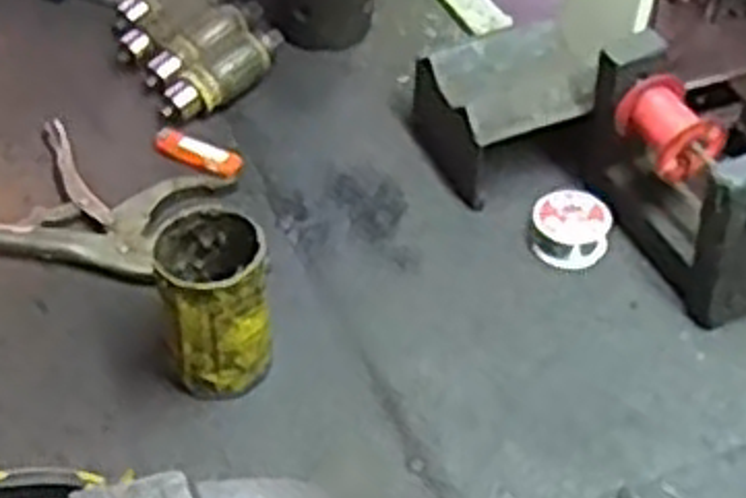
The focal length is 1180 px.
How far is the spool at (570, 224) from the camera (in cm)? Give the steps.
Opposite edges: (527, 228), (612, 228)
Actual span ≈ 6.5 cm
Span in the image = 612 - 527 = 85 px
Depth = focal length · actual span / span in the image = 1180 · 6.5 / 85 = 90.2 cm
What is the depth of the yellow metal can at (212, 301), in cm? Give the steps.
Opposite edges: (210, 204), (219, 398)
Actual span ≈ 13.3 cm
Span in the image = √((219 - 210)² + (398 - 204)²) = 194 px
Depth = focal length · actual span / span in the image = 1180 · 13.3 / 194 = 80.9 cm
